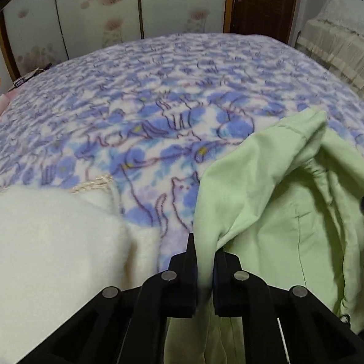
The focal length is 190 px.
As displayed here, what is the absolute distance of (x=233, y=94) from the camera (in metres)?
0.359

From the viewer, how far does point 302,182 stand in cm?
17.3

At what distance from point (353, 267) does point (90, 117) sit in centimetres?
48.9

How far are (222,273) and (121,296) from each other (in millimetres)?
47

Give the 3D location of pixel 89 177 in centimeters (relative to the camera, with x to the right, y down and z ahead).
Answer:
(-13.5, -0.8, 25.0)

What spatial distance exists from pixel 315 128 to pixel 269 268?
129mm

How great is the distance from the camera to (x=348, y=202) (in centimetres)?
13.9

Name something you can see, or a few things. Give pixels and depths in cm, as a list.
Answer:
- light green garment (278, 216): 16.7 cm
- blue cat-print fleece blanket (170, 106): 33.8 cm

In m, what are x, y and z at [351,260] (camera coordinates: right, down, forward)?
(0.163, 0.075, 0.116)

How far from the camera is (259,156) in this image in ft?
0.378

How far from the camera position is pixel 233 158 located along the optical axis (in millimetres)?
122

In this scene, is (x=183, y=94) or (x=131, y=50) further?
(x=131, y=50)

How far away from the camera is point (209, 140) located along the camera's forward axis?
0.272 metres

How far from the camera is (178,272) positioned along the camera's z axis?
81 mm

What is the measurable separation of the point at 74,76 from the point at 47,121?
0.327 metres

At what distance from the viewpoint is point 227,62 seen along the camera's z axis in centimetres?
50.0

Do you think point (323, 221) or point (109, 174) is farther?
point (109, 174)

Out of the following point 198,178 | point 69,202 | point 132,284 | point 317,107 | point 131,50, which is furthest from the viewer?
point 131,50
